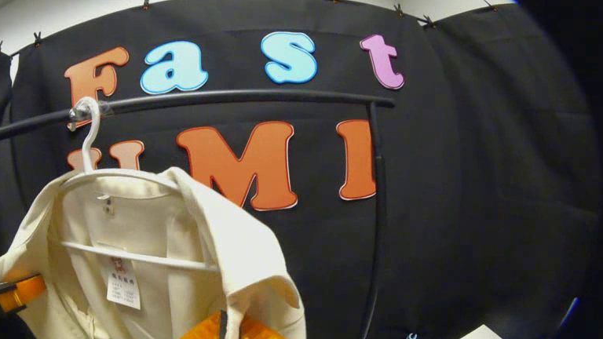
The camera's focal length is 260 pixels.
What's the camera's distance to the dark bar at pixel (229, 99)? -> Roughly 286 millimeters.
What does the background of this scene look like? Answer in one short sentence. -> It is a black cloth backdrop decorated with large colorful cut-out letters.
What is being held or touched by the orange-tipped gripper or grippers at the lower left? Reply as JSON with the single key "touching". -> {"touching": "cream-colored garment"}
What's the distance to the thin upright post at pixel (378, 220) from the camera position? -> Around 432 millimeters.
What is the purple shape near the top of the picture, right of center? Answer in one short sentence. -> It is a cut-out letter "t".
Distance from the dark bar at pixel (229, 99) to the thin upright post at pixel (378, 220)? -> Close to 331 millimeters.
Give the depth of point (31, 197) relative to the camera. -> Its depth is about 529 millimeters.
